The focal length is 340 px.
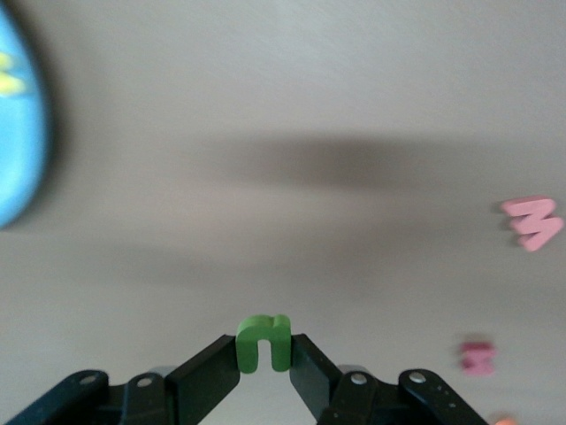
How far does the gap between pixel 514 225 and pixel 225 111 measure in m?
0.193

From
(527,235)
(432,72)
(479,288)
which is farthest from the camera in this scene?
(479,288)

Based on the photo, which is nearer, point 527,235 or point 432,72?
point 432,72

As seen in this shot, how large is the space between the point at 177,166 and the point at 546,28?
0.222 m

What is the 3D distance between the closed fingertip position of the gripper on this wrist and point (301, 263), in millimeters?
86

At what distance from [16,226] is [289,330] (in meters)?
0.239

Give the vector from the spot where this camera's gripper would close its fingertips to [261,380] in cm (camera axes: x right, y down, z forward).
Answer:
(-1.0, 7.5, 12.2)

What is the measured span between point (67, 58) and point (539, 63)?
272mm

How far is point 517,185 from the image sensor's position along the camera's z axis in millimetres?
207

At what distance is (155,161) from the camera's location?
227 mm

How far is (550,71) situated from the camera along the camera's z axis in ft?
0.602

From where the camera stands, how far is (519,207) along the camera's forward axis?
0.675 ft

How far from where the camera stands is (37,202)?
9.75 inches

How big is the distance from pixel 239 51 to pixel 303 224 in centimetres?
11.3

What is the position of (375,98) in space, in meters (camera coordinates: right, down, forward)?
(0.052, -0.068, 0.198)

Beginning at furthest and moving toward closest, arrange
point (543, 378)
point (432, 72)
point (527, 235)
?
1. point (543, 378)
2. point (527, 235)
3. point (432, 72)

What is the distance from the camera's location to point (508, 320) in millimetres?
240

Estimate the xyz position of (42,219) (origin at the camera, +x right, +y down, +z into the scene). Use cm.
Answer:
(-18.2, 0.2, 25.3)

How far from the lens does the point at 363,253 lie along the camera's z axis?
0.234 m

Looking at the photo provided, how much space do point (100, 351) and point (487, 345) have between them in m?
0.314

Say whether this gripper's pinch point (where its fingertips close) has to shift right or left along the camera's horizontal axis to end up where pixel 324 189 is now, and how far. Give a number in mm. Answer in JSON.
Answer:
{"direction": "right", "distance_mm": 35}

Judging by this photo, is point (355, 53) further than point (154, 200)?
No

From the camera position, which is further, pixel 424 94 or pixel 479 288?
pixel 479 288

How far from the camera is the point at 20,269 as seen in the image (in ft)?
0.896

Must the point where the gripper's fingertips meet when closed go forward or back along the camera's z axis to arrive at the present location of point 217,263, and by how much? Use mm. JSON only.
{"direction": "forward", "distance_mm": 86}

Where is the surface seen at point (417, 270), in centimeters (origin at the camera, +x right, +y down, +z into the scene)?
(9.0, 3.7, 23.4)

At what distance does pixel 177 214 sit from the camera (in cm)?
24.0
